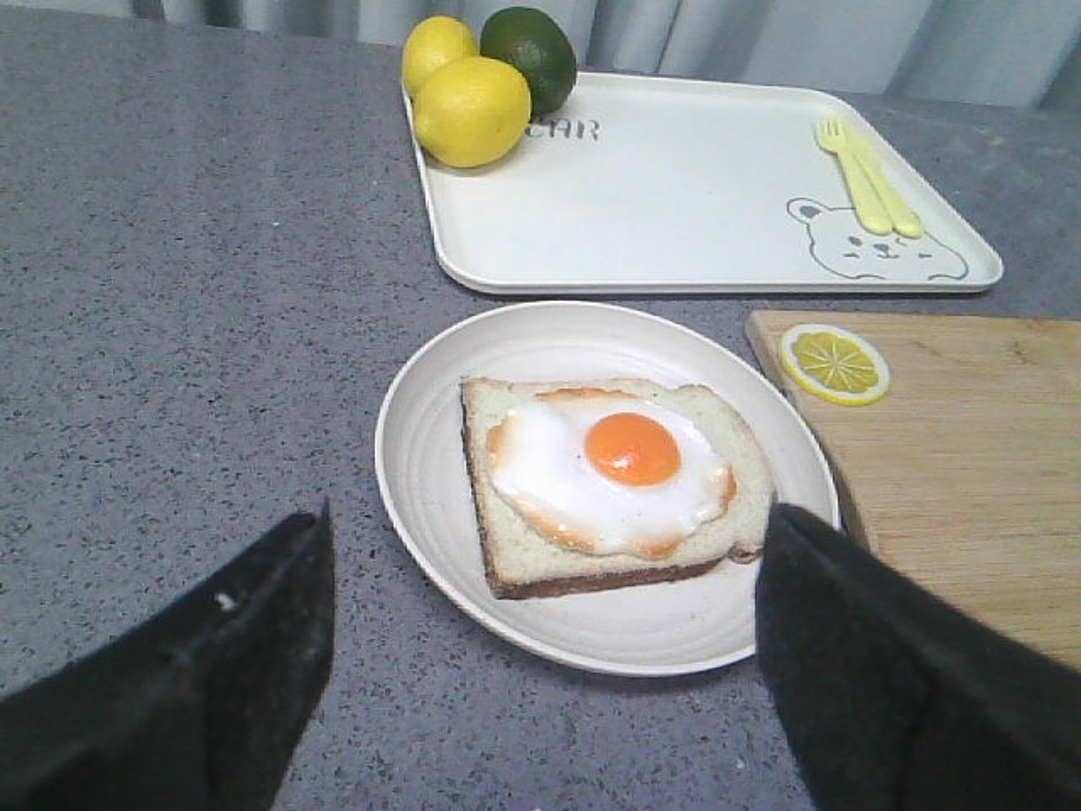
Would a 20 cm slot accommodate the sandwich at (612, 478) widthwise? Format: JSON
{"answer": true}

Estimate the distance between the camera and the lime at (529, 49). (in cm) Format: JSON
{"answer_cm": 56.8}

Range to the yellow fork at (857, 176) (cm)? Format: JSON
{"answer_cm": 61.9}

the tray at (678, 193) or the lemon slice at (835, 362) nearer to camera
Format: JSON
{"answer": "lemon slice"}

